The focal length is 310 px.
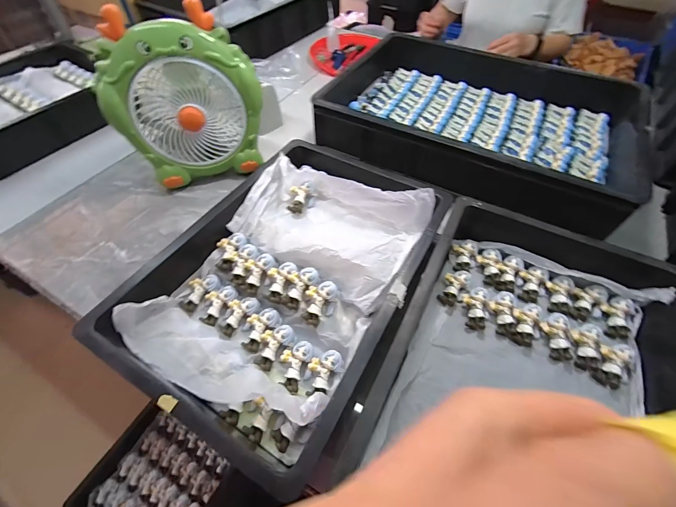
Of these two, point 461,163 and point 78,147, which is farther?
point 78,147

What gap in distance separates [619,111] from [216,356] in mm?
901

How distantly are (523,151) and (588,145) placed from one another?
0.440 ft

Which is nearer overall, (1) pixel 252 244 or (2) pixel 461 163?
(1) pixel 252 244

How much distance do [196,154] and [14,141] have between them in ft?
1.451

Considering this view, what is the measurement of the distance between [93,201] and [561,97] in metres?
1.034

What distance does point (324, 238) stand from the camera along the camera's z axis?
447mm

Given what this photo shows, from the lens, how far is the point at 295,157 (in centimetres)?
56.6

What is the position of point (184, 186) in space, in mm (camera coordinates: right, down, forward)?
(-311, -135, 625)

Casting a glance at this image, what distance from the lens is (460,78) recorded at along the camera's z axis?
0.789m

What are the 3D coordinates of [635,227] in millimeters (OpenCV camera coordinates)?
(548, -49, 569)

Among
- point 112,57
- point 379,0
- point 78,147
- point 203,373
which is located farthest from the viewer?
point 379,0

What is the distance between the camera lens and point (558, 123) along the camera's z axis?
66.8cm

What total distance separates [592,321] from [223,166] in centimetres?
68.1

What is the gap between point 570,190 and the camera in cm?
47.2

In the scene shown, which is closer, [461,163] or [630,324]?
[630,324]

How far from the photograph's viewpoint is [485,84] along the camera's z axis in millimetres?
772

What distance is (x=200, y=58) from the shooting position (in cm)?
48.8

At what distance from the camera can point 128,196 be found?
0.622m

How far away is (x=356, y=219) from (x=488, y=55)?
1.992 feet

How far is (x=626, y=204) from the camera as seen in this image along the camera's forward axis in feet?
1.519

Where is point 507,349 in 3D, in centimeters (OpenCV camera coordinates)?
(23.2, 13.1, 42.2)

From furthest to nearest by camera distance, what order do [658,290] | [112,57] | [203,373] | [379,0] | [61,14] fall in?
1. [379,0]
2. [61,14]
3. [112,57]
4. [658,290]
5. [203,373]
